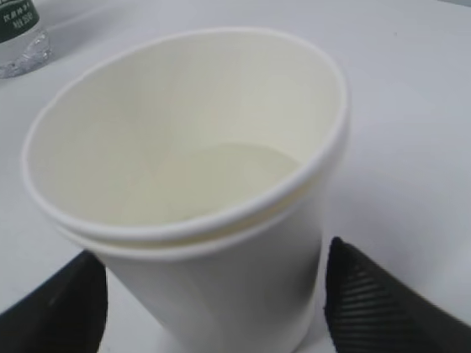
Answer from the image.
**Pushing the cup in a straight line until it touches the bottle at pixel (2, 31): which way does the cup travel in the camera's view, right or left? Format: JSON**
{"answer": "left"}

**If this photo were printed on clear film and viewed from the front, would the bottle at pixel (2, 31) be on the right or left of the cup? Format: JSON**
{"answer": "left"}

